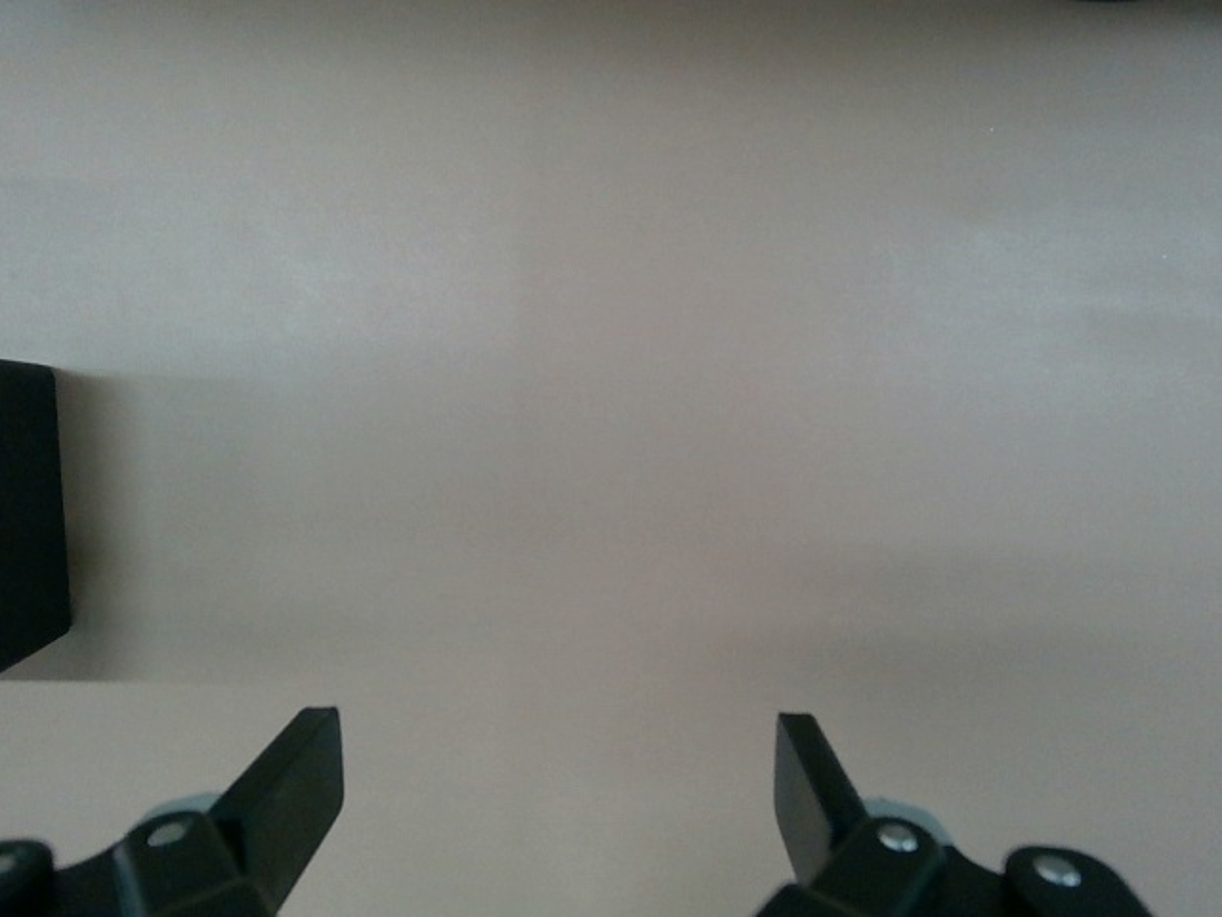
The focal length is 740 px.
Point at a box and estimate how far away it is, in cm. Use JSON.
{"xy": [29, 518], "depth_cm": 54.7}
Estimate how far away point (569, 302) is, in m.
0.581
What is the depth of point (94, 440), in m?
0.589
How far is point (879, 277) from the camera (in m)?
0.580
